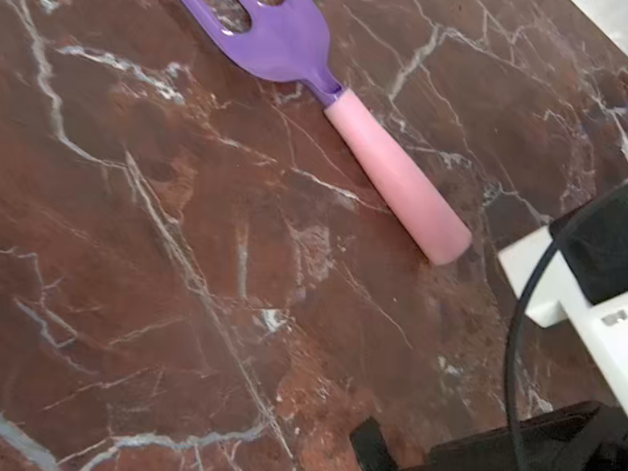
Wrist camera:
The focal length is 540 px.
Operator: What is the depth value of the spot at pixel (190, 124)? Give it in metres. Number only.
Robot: 0.242
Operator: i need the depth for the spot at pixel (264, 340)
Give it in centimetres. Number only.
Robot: 23.7
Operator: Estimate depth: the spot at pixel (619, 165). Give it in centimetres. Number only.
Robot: 48.1
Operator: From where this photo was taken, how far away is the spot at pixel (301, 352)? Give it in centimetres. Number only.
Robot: 24.6
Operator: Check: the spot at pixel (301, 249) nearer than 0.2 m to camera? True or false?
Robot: False.
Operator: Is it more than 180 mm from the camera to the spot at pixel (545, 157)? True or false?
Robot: True.
